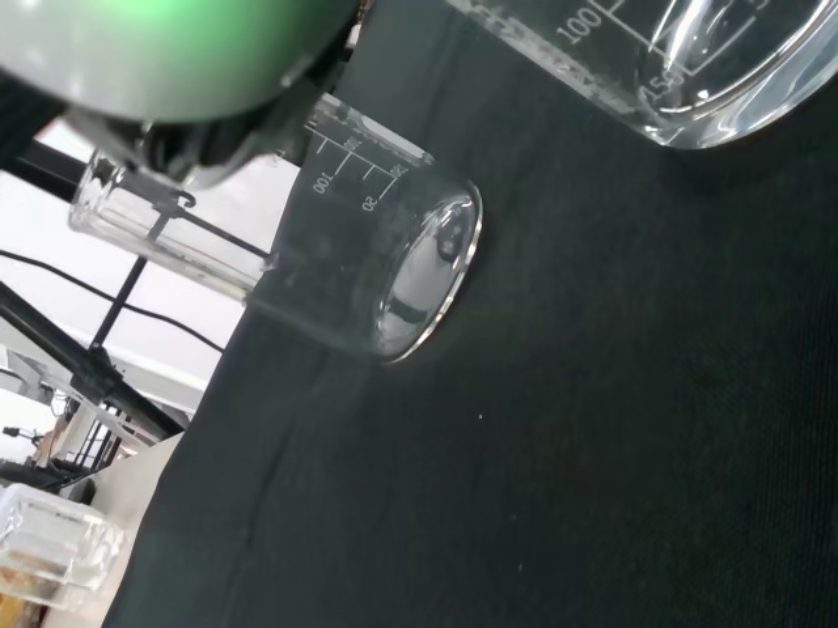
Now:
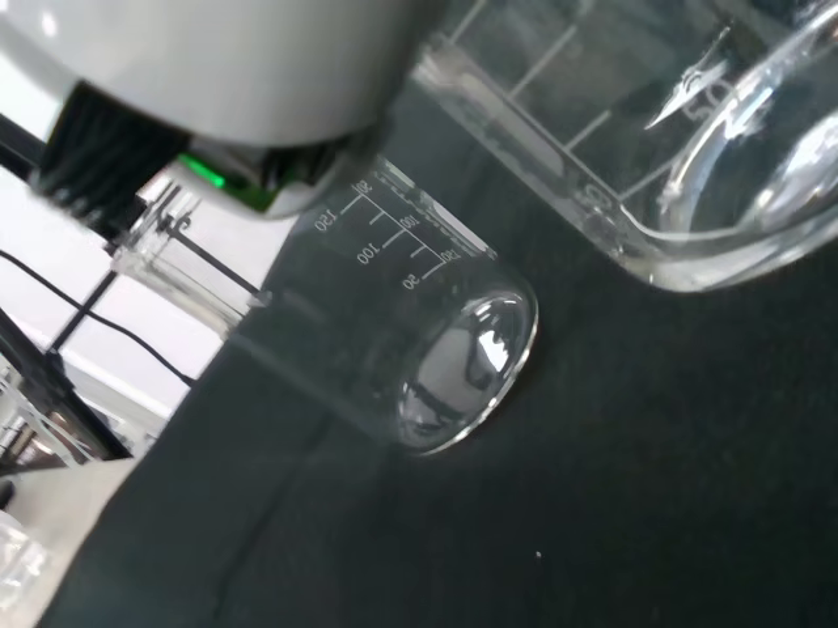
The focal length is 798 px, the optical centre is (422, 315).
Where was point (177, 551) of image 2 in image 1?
[217, 499]
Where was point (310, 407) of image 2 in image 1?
[313, 346]
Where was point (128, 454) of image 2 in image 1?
[181, 430]
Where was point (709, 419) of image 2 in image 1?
[608, 262]
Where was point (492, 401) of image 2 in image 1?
[449, 296]
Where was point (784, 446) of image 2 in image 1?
[663, 268]
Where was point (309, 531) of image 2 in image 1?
[314, 452]
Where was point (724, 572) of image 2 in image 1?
[616, 389]
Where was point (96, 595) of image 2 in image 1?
[158, 555]
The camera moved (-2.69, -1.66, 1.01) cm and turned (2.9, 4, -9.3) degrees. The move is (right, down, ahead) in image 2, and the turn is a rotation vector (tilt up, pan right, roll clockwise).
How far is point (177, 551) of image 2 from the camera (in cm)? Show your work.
Same point in image 1: (217, 499)
Lens distortion: small
With the camera's turn undone = (217, 499) rotated by (-2.9, -4, 9.3) degrees = (122, 505)
Parallax in x = 122 - 177 = -55 px
Pixels from centre = 122 - 422 = -300 px
Depth = (focal length · move right - pixels from centre · move ahead) / parallax = (798 · (-2.69) - (-300) · 1.01) / (-55) = (-2146.62 - (-303)) / (-55) = -1843.62 / (-55) = 33.5 cm
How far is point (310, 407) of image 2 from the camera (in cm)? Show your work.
Same point in image 1: (313, 346)
Lens distortion: small
With the camera's turn undone = (313, 346) rotated by (-2.9, -4, 9.3) degrees = (249, 364)
Parallax in x = 249 - 310 = -61 px
Pixels from centre = 249 - 422 = -173 px
Depth = (focal length · move right - pixels from centre · move ahead) / parallax = (798 · (-2.69) - (-173) · 1.01) / (-61) = (-2146.62 - (-174.73)) / (-61) = -1971.89 / (-61) = 32.3 cm
